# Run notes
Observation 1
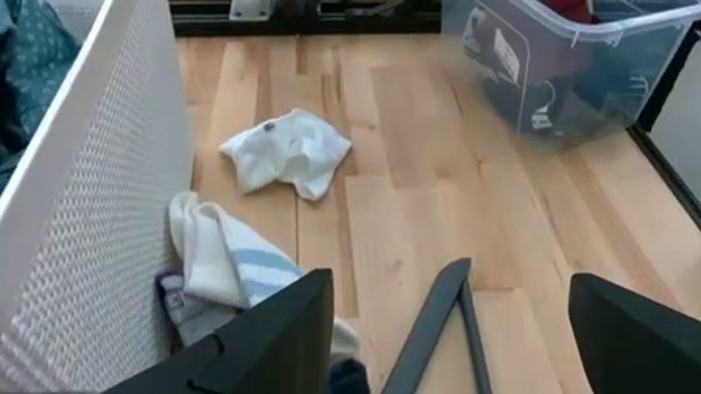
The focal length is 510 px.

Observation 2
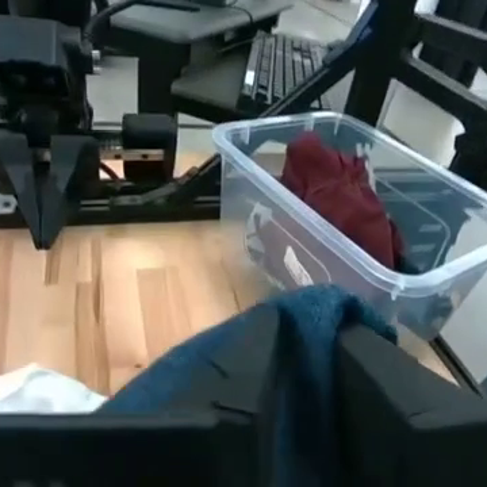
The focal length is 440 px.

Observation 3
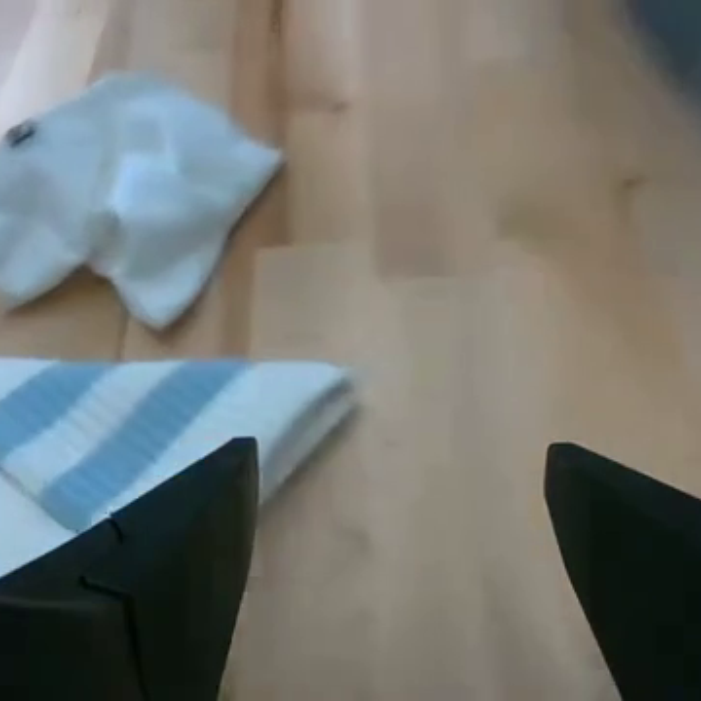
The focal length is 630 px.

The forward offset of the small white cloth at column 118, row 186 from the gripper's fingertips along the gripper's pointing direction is 12.4 centimeters.
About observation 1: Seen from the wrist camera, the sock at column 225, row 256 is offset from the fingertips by 14.3 centimeters left.
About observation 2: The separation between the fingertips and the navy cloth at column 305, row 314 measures 2.1 centimeters.
